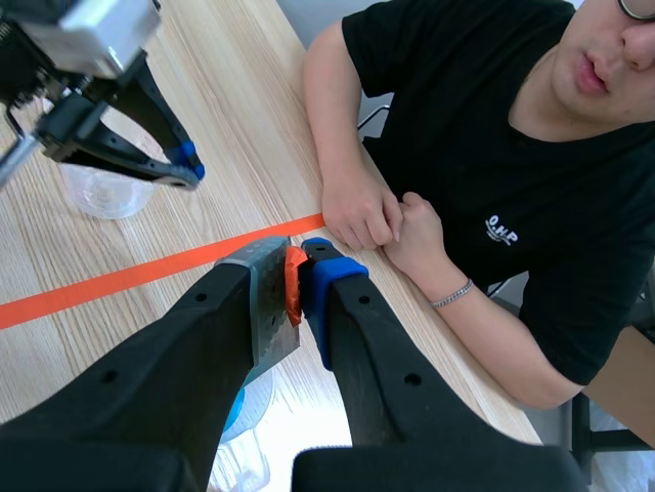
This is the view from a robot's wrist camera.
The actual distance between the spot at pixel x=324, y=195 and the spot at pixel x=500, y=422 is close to 39.1 cm.
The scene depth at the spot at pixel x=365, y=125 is 91.0 cm.
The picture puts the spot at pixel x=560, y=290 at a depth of 53.4 cm.
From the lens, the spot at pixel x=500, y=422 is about 54.1 cm away.
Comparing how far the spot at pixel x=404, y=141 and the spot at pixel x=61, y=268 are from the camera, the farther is the spot at pixel x=404, y=141.
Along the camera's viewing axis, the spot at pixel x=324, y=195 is 54.0 cm out.
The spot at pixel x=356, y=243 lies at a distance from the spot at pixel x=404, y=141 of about 21.6 cm.
